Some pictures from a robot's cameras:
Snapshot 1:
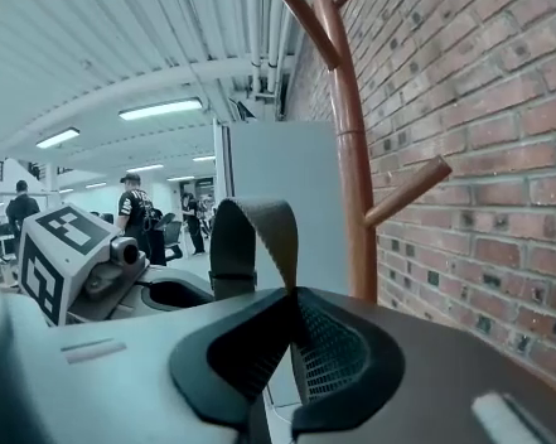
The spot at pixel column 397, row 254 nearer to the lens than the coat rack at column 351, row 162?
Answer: No
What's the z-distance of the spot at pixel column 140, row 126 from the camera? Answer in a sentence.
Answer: I'd estimate 3.12 meters.
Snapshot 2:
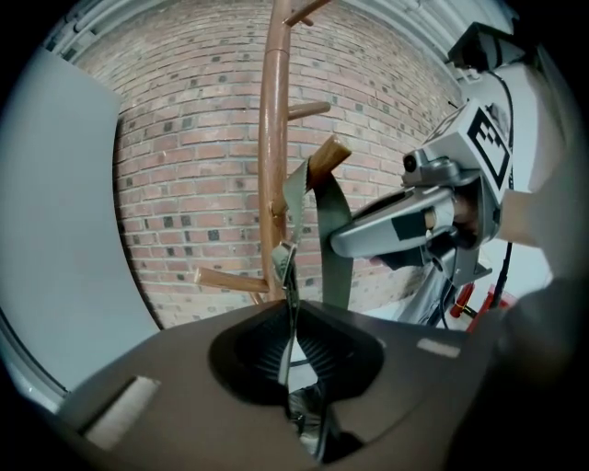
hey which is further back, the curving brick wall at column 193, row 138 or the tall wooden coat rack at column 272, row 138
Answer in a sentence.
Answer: That would be the curving brick wall.
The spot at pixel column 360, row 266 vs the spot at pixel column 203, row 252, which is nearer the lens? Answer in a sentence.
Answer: The spot at pixel column 203, row 252 is in front.
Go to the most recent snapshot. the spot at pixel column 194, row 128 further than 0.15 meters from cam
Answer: Yes
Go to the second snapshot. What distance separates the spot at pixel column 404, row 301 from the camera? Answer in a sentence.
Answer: It's about 0.81 meters away.
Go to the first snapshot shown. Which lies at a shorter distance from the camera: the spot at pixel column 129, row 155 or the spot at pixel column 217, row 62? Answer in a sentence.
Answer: The spot at pixel column 217, row 62 is nearer.
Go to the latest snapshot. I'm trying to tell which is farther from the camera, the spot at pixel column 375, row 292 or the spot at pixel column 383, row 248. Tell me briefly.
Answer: Looks like the spot at pixel column 375, row 292.
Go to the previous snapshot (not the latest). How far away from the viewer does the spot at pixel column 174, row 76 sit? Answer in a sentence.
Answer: That's 1.75 meters.
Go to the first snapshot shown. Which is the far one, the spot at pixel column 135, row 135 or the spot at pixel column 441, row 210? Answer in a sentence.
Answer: The farther one is the spot at pixel column 135, row 135.
